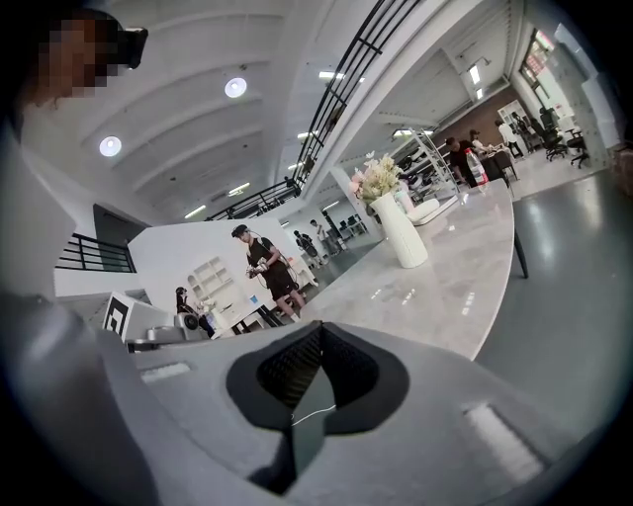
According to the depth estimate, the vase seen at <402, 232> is 0.41 metres from the camera.
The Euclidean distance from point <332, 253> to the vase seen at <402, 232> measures 5.72 metres.
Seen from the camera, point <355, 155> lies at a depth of 4.08 metres.
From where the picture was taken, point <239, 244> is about 3.50 metres away.
